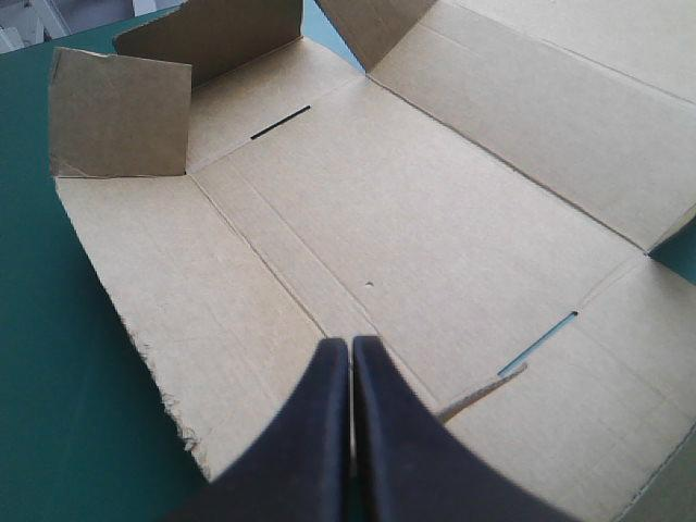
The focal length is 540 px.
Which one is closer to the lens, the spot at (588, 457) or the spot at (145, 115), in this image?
The spot at (588, 457)
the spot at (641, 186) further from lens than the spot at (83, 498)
Yes
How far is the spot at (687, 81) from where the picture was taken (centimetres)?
40.9 cm
